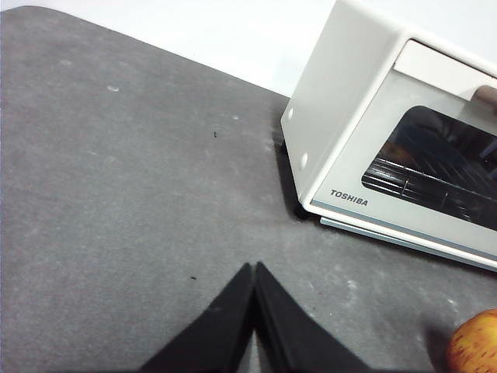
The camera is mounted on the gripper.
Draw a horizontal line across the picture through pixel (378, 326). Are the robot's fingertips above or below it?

Above.

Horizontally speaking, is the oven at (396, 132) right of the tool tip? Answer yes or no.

Yes.

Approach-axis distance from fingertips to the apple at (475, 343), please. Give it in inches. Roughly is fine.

Approx. 4 in.

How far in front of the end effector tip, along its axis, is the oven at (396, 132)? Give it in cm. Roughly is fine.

Approx. 20 cm.

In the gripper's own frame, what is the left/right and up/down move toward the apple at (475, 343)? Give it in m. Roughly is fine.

Right by 0.16 m, down by 0.13 m.

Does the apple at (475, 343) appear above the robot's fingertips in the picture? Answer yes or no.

No.

